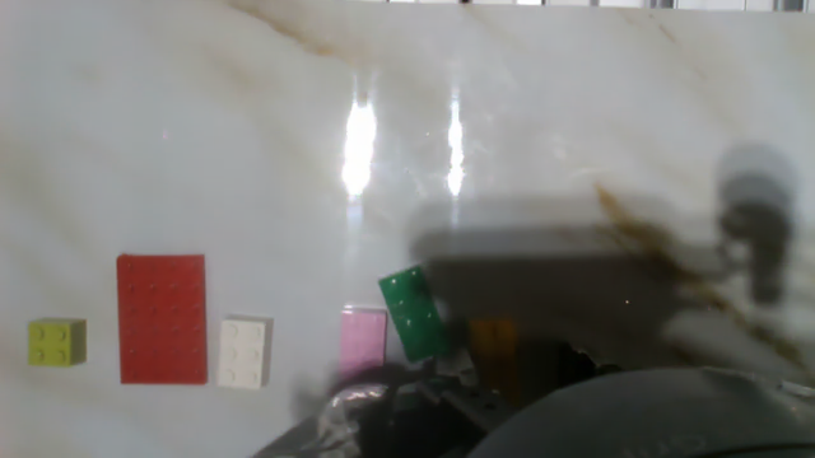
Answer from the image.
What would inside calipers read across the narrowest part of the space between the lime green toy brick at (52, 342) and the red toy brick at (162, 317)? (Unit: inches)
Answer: about 0.5 inches
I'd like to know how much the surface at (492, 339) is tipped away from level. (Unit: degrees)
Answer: about 0°
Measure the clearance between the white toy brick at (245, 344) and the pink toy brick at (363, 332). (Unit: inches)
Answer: about 1.0 inches
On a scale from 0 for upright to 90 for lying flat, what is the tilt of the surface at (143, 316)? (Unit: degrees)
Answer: about 88°
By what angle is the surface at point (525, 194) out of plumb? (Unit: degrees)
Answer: about 90°
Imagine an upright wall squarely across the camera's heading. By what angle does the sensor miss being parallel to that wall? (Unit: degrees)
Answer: about 86°
